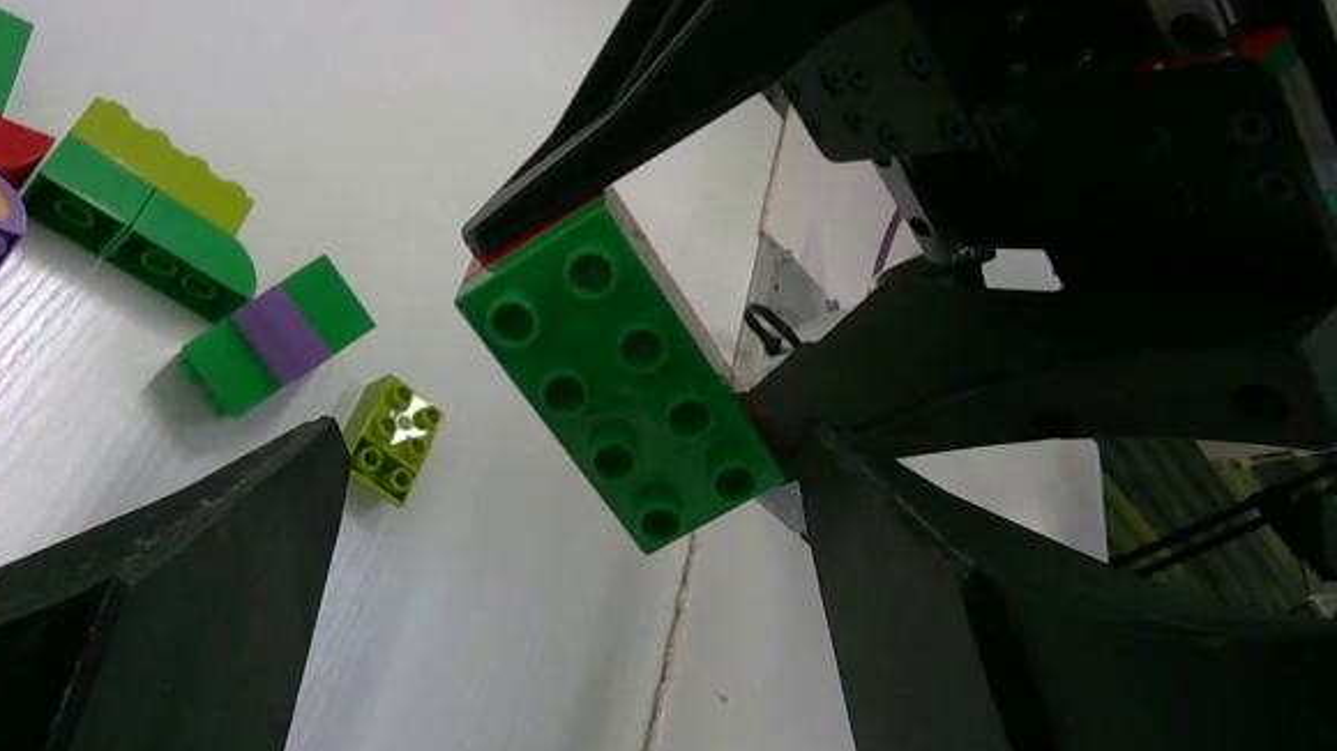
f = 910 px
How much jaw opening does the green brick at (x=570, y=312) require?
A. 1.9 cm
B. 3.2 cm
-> B. 3.2 cm
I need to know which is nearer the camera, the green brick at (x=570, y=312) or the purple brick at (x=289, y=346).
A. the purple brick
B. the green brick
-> B. the green brick
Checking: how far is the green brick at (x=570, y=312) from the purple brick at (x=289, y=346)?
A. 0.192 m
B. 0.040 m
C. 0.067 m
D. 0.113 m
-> A. 0.192 m
